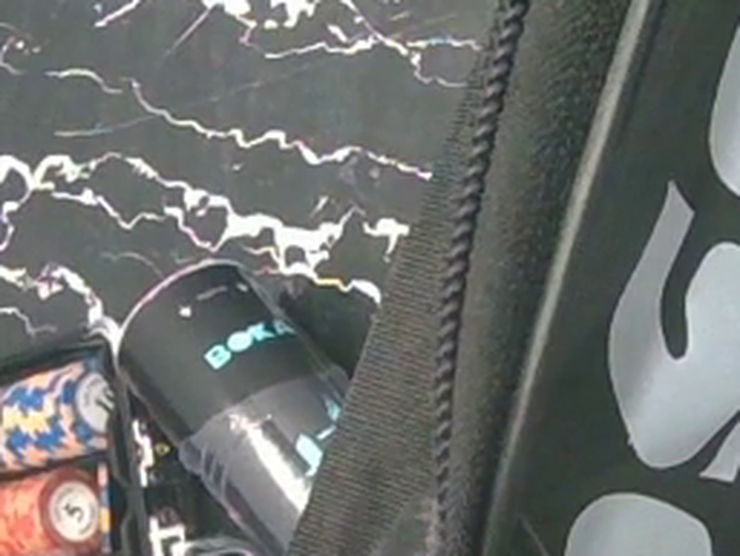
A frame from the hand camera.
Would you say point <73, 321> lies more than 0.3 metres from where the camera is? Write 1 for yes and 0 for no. 1
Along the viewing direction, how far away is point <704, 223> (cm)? 15.0
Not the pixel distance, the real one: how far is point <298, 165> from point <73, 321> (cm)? 15.3
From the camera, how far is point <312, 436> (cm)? 44.1
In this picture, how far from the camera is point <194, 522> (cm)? 51.3
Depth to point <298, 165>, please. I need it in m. 0.526
